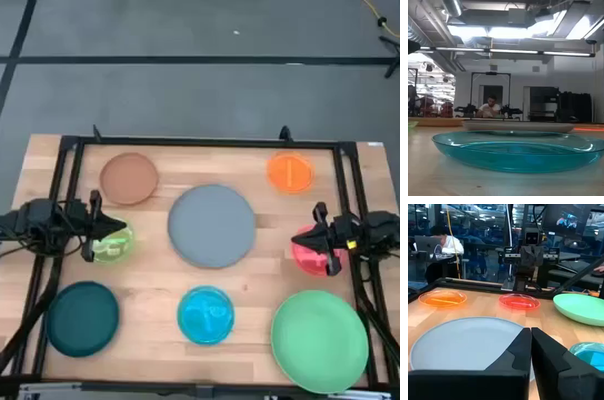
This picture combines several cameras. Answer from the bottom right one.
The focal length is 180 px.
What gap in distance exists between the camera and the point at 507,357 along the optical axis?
6.7 centimetres

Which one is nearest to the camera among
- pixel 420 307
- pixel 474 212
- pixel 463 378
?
pixel 463 378

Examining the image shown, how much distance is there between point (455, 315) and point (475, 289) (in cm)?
25.6

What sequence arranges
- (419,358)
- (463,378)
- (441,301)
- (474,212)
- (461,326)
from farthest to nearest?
(474,212) > (441,301) > (461,326) > (419,358) > (463,378)

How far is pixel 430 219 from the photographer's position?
3.170 meters

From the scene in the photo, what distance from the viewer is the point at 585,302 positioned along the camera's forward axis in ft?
2.179

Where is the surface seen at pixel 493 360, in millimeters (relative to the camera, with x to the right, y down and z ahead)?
(-25, 115, 346)

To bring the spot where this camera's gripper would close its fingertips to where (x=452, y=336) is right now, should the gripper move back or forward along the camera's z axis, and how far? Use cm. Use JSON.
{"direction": "forward", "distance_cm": 30.3}

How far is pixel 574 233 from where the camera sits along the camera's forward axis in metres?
1.125

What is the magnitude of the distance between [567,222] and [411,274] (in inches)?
132.68

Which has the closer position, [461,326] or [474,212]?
[461,326]

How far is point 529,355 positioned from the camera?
69mm

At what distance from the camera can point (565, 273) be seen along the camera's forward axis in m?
0.995

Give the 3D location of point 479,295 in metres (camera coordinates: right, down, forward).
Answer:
(-0.106, -0.027, 0.719)

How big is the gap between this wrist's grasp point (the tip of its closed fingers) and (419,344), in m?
0.322

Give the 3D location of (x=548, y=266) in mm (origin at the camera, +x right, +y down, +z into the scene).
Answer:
(260, -213, 1061)

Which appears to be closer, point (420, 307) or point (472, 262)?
point (420, 307)

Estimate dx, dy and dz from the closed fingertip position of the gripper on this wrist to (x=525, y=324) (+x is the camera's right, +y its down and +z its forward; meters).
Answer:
(0.044, 0.045, 0.409)

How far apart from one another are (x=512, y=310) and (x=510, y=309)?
12 mm

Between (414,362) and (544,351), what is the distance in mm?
310

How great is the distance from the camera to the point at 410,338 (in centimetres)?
40.3

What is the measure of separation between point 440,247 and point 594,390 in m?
2.452

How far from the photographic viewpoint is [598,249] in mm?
3024

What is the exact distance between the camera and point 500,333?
0.442 metres

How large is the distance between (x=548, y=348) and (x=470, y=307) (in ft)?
1.768

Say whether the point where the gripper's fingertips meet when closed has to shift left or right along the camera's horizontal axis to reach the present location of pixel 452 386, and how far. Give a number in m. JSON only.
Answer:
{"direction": "left", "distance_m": 0.025}
